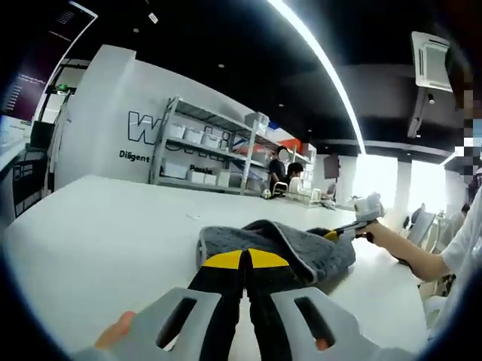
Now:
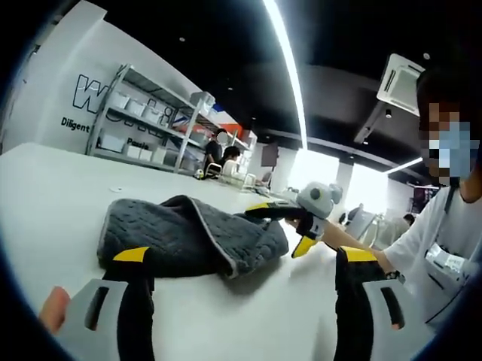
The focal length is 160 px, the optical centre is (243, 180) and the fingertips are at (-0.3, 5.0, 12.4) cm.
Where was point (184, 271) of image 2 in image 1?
[271, 282]
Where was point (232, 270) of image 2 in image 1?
[313, 278]
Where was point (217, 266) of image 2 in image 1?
[299, 276]
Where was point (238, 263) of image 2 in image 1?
[317, 272]
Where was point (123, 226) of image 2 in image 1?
[220, 250]
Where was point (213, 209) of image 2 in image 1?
[292, 229]
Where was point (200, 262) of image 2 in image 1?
[285, 273]
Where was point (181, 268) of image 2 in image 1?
[269, 279]
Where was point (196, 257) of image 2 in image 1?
[282, 270]
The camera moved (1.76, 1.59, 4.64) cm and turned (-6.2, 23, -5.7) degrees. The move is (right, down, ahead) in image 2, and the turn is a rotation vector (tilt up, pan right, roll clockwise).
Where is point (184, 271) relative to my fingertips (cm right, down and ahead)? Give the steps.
Match in image 1: (271, 282)
Lens distortion: too large to triangulate
Estimated depth ≈ 15.9 cm
Right of the camera ≈ -7.2 cm
Down from the camera ≈ 11.0 cm
From the fingertips = (right, down, depth) - fingertips = (-7.2, 11.0, 15.9) - (-0.3, 5.0, 12.4) = (-6.9, 6.0, 3.5) cm
Between the fingers? no
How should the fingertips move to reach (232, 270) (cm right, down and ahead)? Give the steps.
Match in image 1: (313, 278)
Lens distortion: too large to triangulate
Estimated depth ≈ 16.7 cm
Right of the camera ≈ -1.4 cm
Down from the camera ≈ 10.7 cm
From the fingertips = (right, down, depth) - fingertips = (-1.4, 10.7, 16.7) - (-0.3, 5.0, 12.4) = (-1.1, 5.7, 4.3) cm
Between the fingers? no
